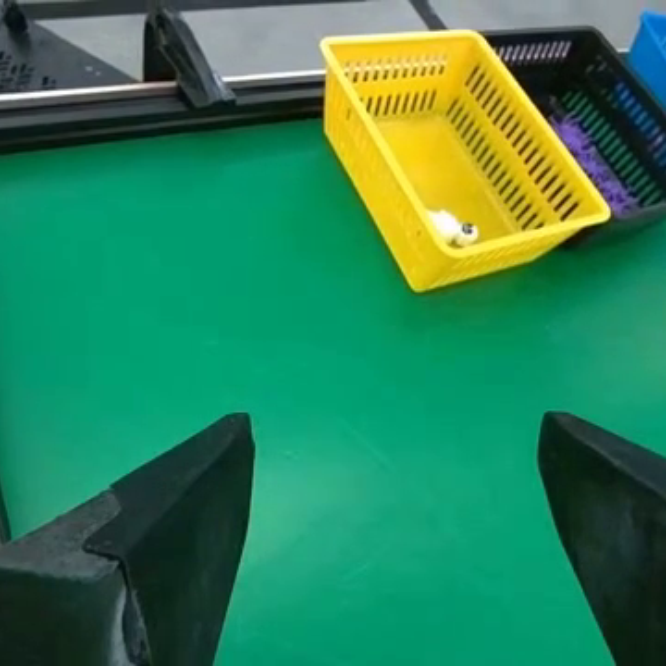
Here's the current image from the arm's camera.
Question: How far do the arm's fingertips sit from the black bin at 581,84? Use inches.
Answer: 15.9 in.

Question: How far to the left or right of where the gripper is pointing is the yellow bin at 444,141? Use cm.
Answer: Right 5.5 cm.

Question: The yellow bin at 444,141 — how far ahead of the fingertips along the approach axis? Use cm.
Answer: 30.9 cm.

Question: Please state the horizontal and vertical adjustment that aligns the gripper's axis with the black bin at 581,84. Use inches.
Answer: Right 6.3 in / up 3.2 in.

